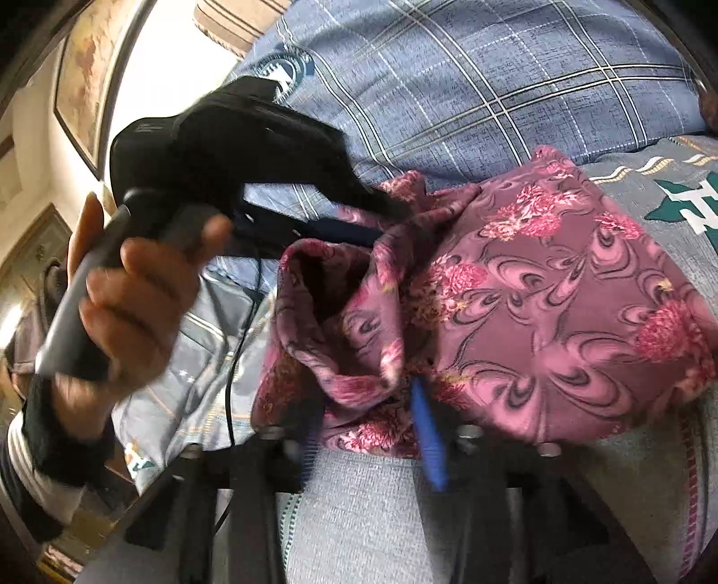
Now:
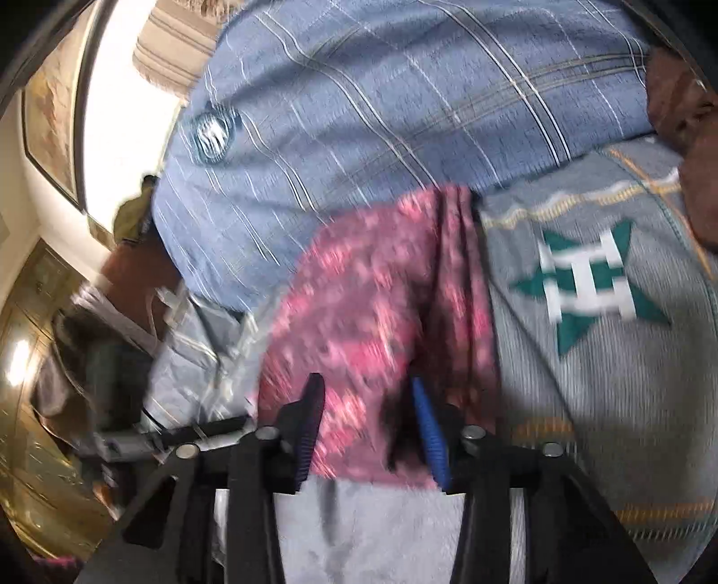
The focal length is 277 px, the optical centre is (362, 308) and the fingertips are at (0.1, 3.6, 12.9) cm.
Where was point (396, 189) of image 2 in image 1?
[485, 148]
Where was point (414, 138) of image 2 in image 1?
[513, 98]
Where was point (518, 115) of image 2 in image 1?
[606, 95]
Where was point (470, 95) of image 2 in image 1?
[566, 70]
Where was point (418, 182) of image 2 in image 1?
[509, 144]
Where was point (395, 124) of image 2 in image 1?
[495, 82]
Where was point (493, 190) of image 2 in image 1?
[581, 161]
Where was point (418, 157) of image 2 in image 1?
[512, 118]
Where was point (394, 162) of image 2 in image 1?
[487, 119]
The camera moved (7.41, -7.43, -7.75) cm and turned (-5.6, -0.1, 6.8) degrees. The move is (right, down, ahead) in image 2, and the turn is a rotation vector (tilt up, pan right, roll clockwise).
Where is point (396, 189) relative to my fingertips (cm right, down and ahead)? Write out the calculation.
In image 1: (485, 148)
Lens distortion: too large to triangulate
Depth: about 29.7 cm
Right of the camera: about 3.9 cm
Down from the camera: about -13.7 cm
From the fingertips = (right, down, depth) - fingertips = (3.9, -13.7, 29.7) - (0.1, 3.6, 12.9) = (3.8, -17.3, 16.8) cm
Would closing now pinch that exact spot? no
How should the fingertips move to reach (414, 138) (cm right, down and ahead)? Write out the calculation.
In image 1: (513, 98)
Lens distortion: too large to triangulate
Depth: about 24.5 cm
Right of the camera: about 5.5 cm
Down from the camera: about -17.7 cm
From the fingertips = (right, down, depth) - fingertips = (5.5, -17.7, 24.5) - (0.1, 3.6, 12.9) = (5.4, -21.3, 11.6) cm
Would closing now pinch that exact spot? no
